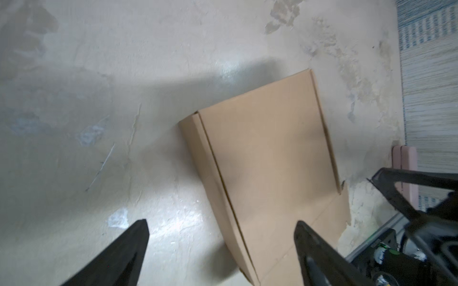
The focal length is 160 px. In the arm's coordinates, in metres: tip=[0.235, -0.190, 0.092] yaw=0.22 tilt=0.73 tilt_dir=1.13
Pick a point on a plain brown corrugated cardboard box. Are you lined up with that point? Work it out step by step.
Plain brown corrugated cardboard box: at (258, 141)
Where the gripper would land if lowered vertically: (184, 198)
Error right in the picture ≈ 0.052 m
Error up in the picture ≈ 0.052 m
Picture right, in the arm's axes = (cos(yaw), sin(yaw)) = (cos(0.22), sin(0.22)) = (0.976, 0.218)
Picture up, in the arm's axes = (-sin(yaw), cos(yaw)) = (-0.218, 0.976)
Move = error right × picture right + error up × picture up = 0.052 × (0.976, 0.218) + 0.052 × (-0.218, 0.976) = (0.039, 0.062) m
Goal = tip + move = (0.235, -0.190) + (0.039, 0.062) = (0.274, -0.128) m
Distance to move = √(0.039² + 0.062²) = 0.073 m
Lined up (within 0.02 m)? 0.073 ≥ 0.02, so no
